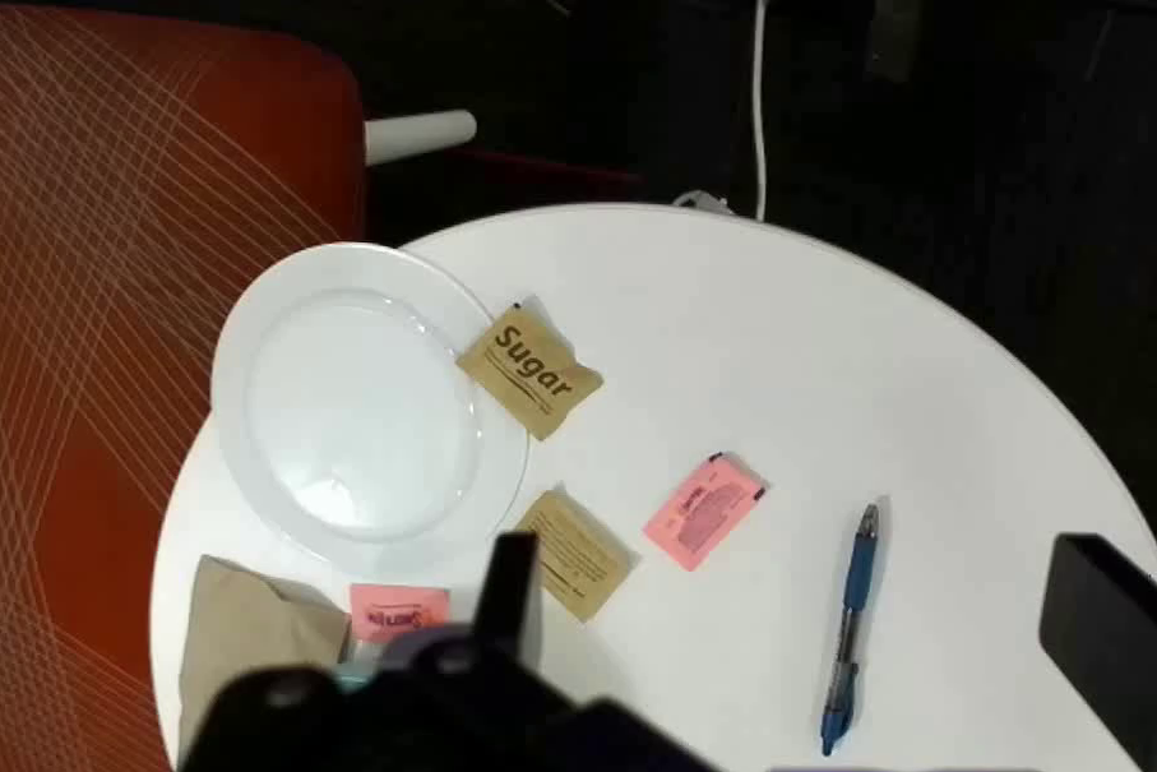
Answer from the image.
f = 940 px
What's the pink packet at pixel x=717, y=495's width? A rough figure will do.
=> Looks like 3 cm.
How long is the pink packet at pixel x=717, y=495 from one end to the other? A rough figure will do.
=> That's around 6 cm.
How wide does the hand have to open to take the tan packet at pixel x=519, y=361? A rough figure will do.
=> Looks like 6 cm.
